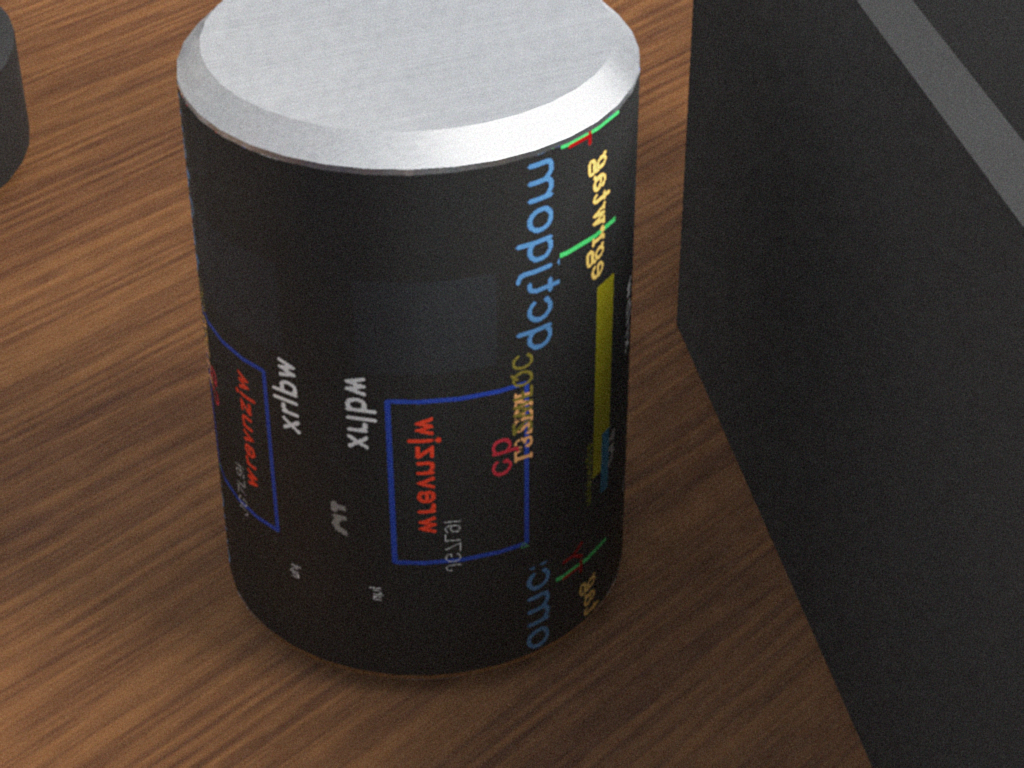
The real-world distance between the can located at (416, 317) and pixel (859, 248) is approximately 71 mm.
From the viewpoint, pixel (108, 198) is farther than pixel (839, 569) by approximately 148 mm.
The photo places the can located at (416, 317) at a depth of 316 mm.
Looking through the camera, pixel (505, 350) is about 324 mm away.
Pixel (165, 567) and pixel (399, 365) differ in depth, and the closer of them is pixel (399, 365).
